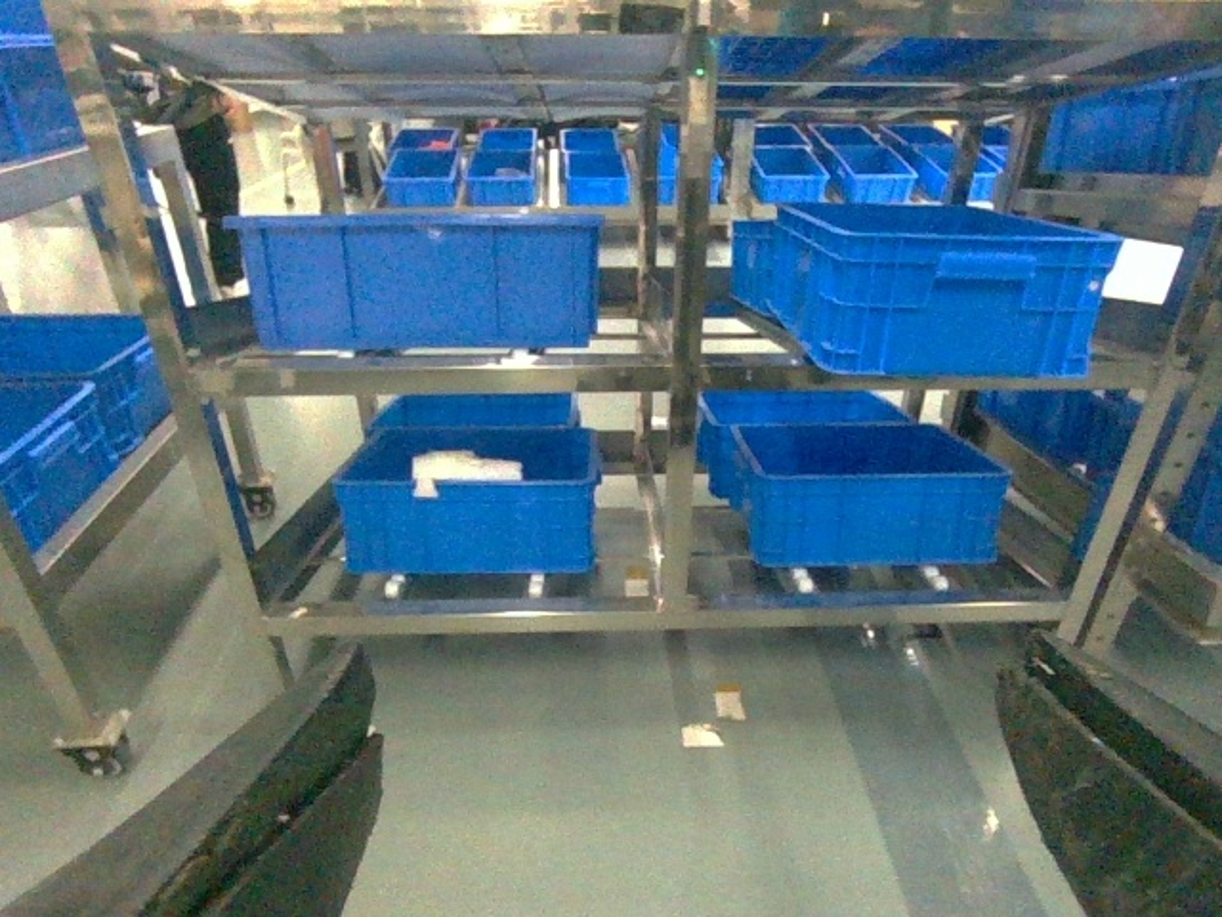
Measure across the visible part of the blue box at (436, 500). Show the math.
Actual size ≈ 40.5 cm
Endpoints: (338, 500), (592, 500)
Size in pixels = 592 - 338 = 254 px
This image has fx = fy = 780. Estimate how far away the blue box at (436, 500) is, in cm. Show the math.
Depth = focal length * actual size / size in pixels = 780 * 40.5 / 254 = 124.4 cm
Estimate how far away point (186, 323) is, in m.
0.972
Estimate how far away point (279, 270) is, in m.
0.989
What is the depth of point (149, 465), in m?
1.368
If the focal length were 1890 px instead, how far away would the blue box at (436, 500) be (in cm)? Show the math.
Depth = focal length * actual size / size in pixels = 1890 * 40.5 / 254 = 301.4 cm
